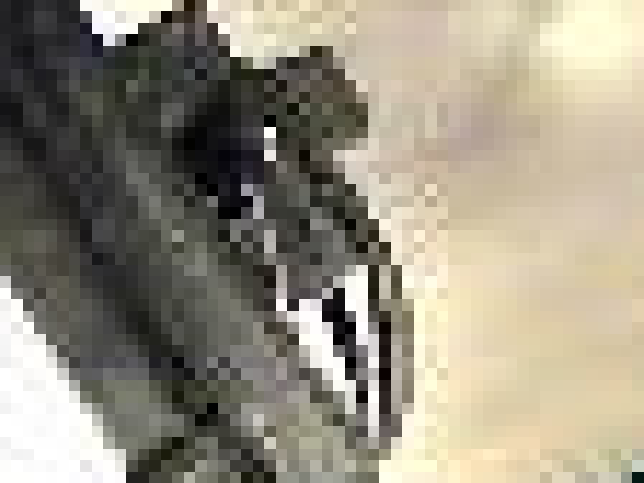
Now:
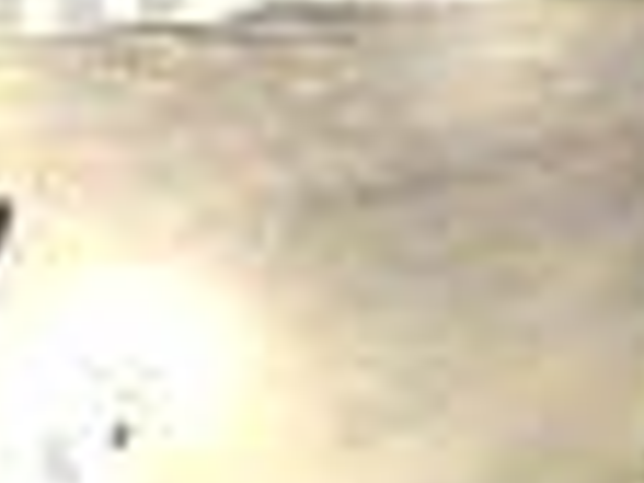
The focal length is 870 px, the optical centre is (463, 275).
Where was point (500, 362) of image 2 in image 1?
[515, 186]
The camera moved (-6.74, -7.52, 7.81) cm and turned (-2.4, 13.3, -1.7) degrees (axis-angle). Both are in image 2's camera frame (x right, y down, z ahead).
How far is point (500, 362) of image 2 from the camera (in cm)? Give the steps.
In image 1: (515, 186)
Lens distortion: small
Corrected for the turn = (515, 186) rotated by (2.4, -13.3, 1.7) degrees = (314, 146)
Disparity in y = 146 - 362 = -216 px
Pixels from centre = 146 - 275 = -129 px
Depth = (focal length * move down - pixels from centre * move ahead) / disparity = (870 * (-7.52) - (-129) * 7.81) / (-216) = (-6542.4 - (-1007.49)) / (-216) = -5534.91 / (-216) = 25.6 cm
